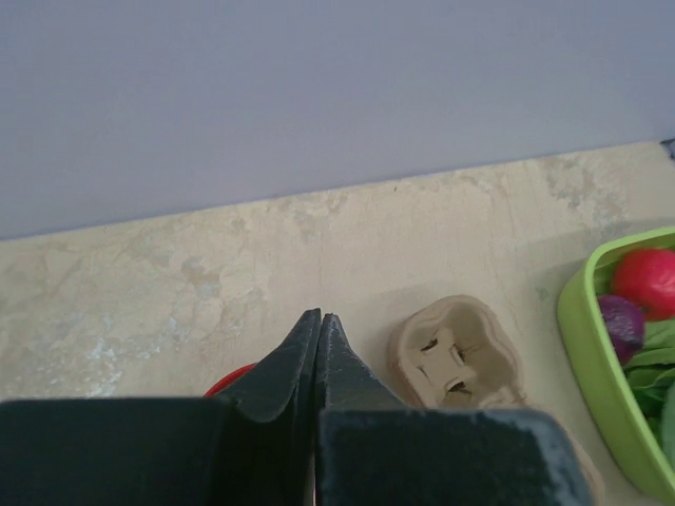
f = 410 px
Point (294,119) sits 356 millimetres from the camera.
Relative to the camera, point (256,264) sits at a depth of 419 millimetres.
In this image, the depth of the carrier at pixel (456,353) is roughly 393 millimetres.
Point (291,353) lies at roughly 104 millimetres from the camera.
